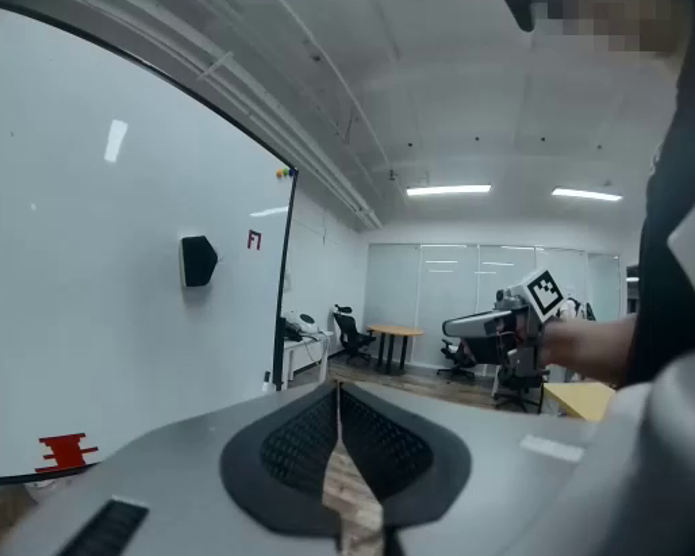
which nearer the spot at pixel (367,432) or the spot at pixel (331,222) = the spot at pixel (367,432)
line length the spot at pixel (496,144) to the spot at pixel (376,438) = 4151 millimeters
the spot at pixel (496,144) distance from lens = 2594 millimeters
depth diff the spot at pixel (402,356) - the spot at pixel (376,438) = 3513 millimeters
the spot at pixel (406,430) camera distance = 62 millimeters
the spot at pixel (257,369) range from camera = 611 millimeters
